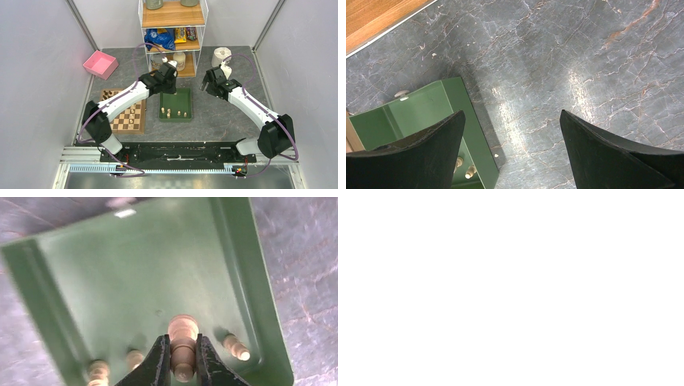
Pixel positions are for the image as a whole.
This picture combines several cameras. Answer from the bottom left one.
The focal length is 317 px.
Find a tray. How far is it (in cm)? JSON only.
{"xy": [151, 274], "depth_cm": 29.4}
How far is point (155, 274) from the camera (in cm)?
29.5
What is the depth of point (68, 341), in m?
0.29
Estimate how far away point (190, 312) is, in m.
0.31
